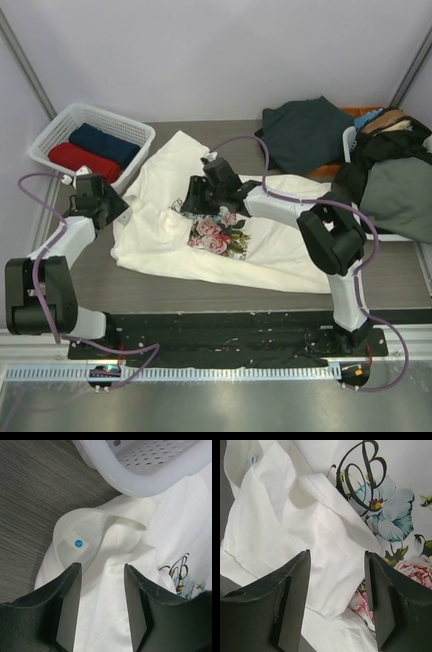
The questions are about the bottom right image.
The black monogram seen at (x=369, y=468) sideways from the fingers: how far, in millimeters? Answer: Right: 27 millimeters.
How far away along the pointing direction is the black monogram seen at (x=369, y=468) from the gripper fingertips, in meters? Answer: 0.078 meters.
